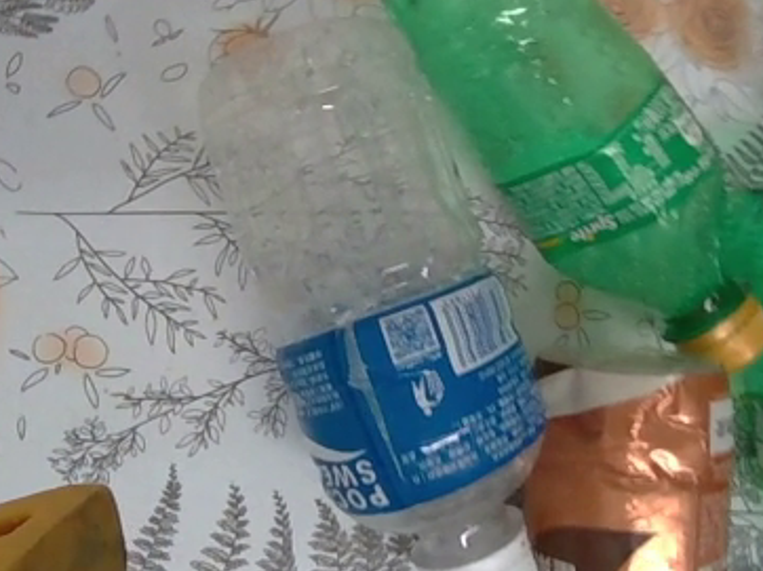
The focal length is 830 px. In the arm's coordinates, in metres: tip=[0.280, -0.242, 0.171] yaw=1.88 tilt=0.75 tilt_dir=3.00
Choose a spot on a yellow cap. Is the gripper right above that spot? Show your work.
Yellow cap: pixel (738, 340)
Going straight down, the gripper lands at: (243, 447)
Error right in the image ≈ 0.143 m
Error up in the image ≈ 0.029 m
Image right, in the arm's axes = (cos(yaw), sin(yaw)) = (cos(1.88), sin(1.88)) = (-0.304, 0.953)
Image up, in the arm's axes = (-sin(yaw), cos(yaw)) = (-0.953, -0.304)
Move = error right × image right + error up × image up = 0.143 × (-0.304, 0.953) + 0.029 × (-0.953, -0.304) = (-0.071, 0.127) m
Goal = tip + move = (0.280, -0.242) + (-0.071, 0.127) = (0.209, -0.115) m
Distance to move = √((-0.071)² + 0.127²) = 0.145 m
Lined up (within 0.02 m)? 0.145 ≥ 0.02, so no
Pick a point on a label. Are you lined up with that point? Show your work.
Label: pixel (414, 397)
Going straight down, the gripper lands at: (243, 447)
Error right in the image ≈ 0.031 m
Error up in the image ≈ 0.013 m
Image right, in the arm's axes = (cos(yaw), sin(yaw)) = (cos(1.88), sin(1.88)) = (-0.304, 0.953)
Image up, in the arm's axes = (-sin(yaw), cos(yaw)) = (-0.953, -0.304)
Move = error right × image right + error up × image up = 0.031 × (-0.304, 0.953) + 0.013 × (-0.953, -0.304) = (-0.022, 0.026) m
Goal = tip + move = (0.280, -0.242) + (-0.022, 0.026) = (0.258, -0.216) m
Distance to move = √((-0.022)² + 0.026²) = 0.034 m
Lined up (within 0.02 m)? 0.034 ≥ 0.02, so no
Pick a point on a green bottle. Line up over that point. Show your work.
Green bottle: pixel (605, 169)
Going straight down, the gripper lands at: (243, 447)
Error right in the image ≈ 0.089 m
Error up in the image ≈ 0.074 m
Image right, in the arm's axes = (cos(yaw), sin(yaw)) = (cos(1.88), sin(1.88)) = (-0.304, 0.953)
Image up, in the arm's axes = (-sin(yaw), cos(yaw)) = (-0.953, -0.304)
Move = error right × image right + error up × image up = 0.089 × (-0.304, 0.953) + 0.074 × (-0.953, -0.304) = (-0.098, 0.062) m
Goal = tip + move = (0.280, -0.242) + (-0.098, 0.062) = (0.182, -0.180) m
Distance to move = √((-0.098)² + 0.062²) = 0.116 m
Lined up before the move (within 0.02 m)? 0.116 ≥ 0.02, so no
